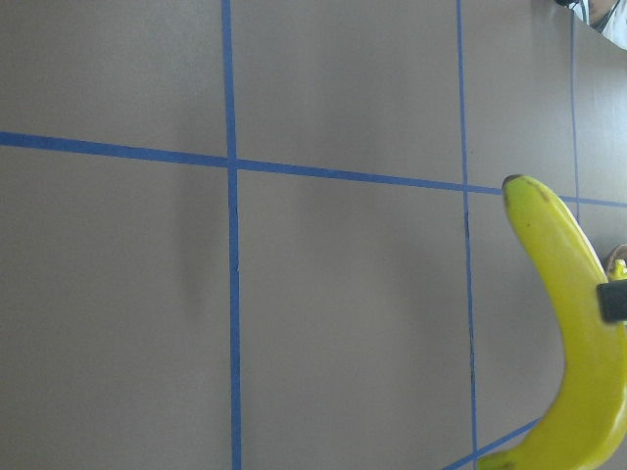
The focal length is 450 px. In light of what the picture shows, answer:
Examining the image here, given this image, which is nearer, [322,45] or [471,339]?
[322,45]

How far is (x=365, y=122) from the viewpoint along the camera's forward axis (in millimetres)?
560

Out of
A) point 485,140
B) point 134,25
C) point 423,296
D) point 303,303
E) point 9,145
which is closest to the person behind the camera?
point 9,145

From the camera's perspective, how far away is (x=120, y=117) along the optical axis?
38.0cm

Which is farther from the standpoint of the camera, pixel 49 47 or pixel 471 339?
pixel 471 339

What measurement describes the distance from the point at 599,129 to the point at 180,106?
0.977 meters

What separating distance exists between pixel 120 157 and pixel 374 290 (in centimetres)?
32.3

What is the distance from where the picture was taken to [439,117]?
65.3 cm

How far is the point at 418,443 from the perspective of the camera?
594 millimetres

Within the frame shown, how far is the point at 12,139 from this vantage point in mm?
332

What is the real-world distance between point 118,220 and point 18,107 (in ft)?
0.356

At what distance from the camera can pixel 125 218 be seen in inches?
14.94

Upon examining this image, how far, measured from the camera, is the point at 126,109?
0.384 m

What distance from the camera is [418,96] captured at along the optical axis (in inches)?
24.61

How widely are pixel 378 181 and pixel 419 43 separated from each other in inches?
8.61

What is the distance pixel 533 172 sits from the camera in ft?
2.686

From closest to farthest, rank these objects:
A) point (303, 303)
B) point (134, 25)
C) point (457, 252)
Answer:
1. point (134, 25)
2. point (303, 303)
3. point (457, 252)

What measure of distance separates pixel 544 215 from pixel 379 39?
0.380 meters

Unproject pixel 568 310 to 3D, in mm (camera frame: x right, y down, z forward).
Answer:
(159, 46, 283)

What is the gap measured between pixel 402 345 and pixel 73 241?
40.0 centimetres

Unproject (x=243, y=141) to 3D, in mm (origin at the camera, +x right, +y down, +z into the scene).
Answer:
(-70, -95, 452)

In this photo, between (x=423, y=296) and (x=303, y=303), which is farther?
(x=423, y=296)

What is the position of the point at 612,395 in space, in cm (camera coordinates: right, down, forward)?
(17.4, 9.2, 26.3)
